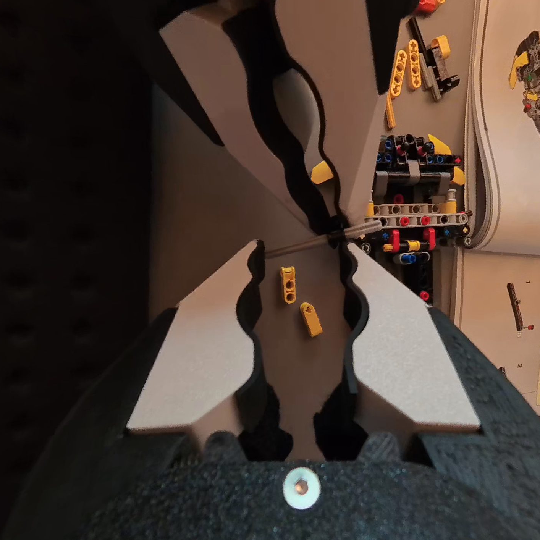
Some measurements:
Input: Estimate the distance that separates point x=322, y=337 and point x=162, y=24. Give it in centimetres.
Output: Around 17.8 centimetres, point to point.
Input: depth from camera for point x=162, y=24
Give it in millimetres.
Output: Its depth is about 104 millimetres.
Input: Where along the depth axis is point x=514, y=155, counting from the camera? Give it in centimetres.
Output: That's 21.1 centimetres.
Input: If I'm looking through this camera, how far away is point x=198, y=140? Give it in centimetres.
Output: It's 18.7 centimetres away.
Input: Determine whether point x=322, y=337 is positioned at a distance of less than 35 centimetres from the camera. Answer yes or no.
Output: yes
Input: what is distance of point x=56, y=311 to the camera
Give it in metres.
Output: I'd estimate 0.155 metres.
